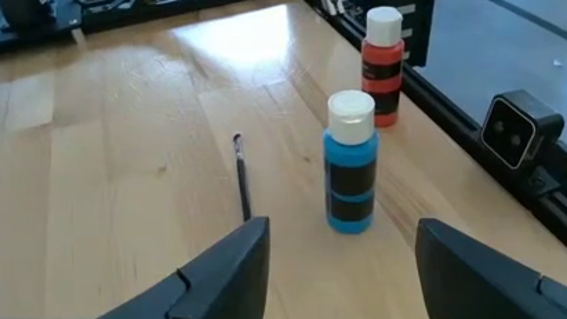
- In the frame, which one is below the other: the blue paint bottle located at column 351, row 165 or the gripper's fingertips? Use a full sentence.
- The gripper's fingertips appear below the blue paint bottle located at column 351, row 165 in the frame.
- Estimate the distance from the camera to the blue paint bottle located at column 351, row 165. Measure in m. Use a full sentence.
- The photo places the blue paint bottle located at column 351, row 165 at a depth of 0.269 m.
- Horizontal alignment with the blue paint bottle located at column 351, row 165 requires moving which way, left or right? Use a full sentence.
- To grasp the blue paint bottle located at column 351, row 165, the jaws have to slide right.
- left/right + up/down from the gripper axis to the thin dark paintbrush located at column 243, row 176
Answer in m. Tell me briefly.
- Go 0.057 m to the left and 0.079 m down.
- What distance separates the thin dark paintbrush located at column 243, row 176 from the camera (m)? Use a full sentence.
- The distance between the lens and the thin dark paintbrush located at column 243, row 176 is 0.357 m.
